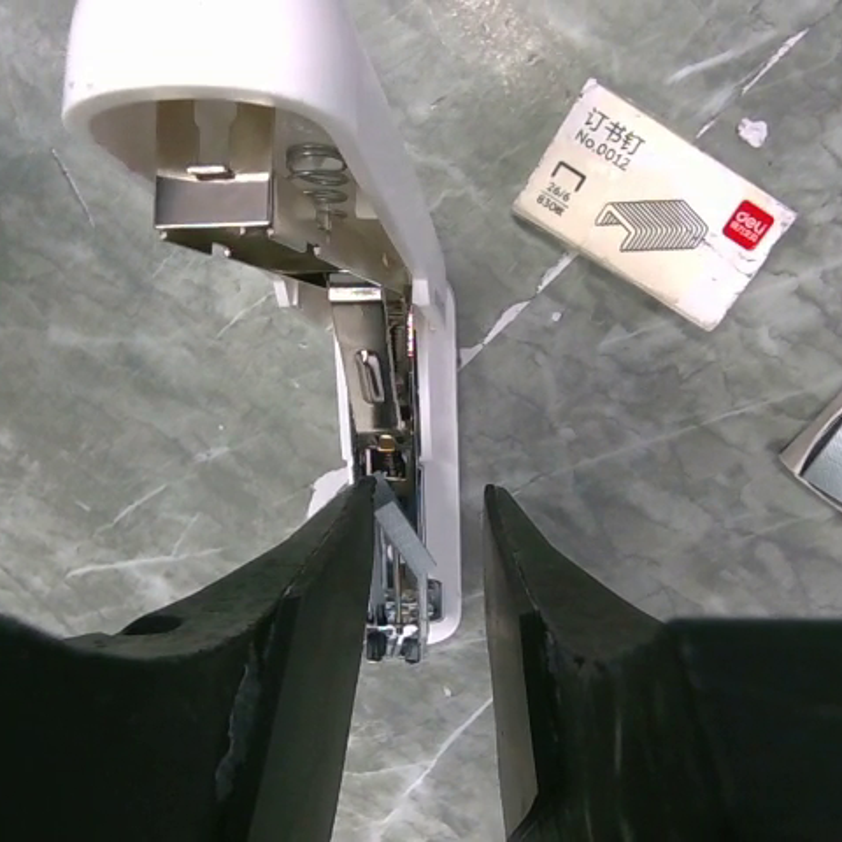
Give me the fingertip distance to the stapler near (x=248, y=109). I need it in millimeters. No need to be exact.
~97 millimeters
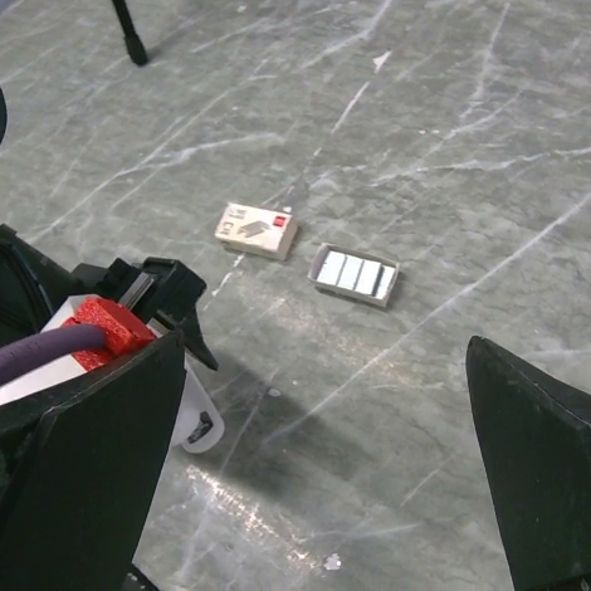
Give me the fingertip distance to the white bar near (x=366, y=283). I need it in millimeters. No need to be exact.
~191 millimeters
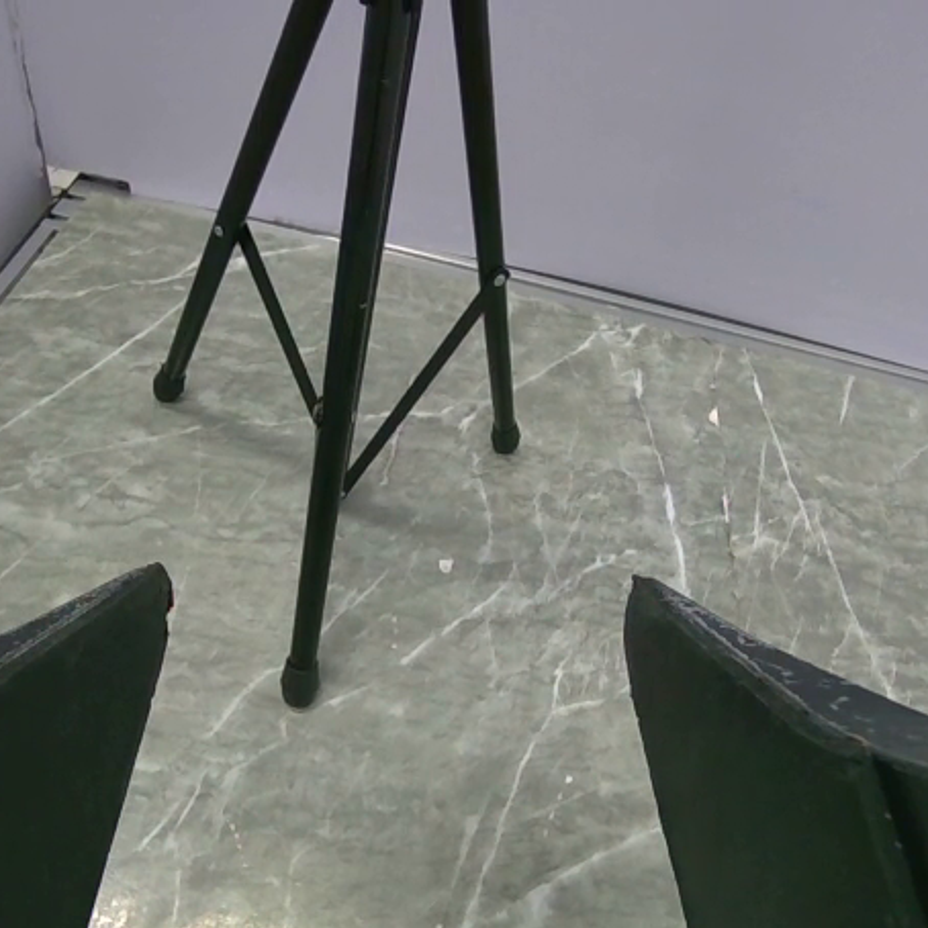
Give me the fingertip distance to the black tripod near (x=373, y=162). I need it in millimeters. No need to be exact.
~184 millimeters
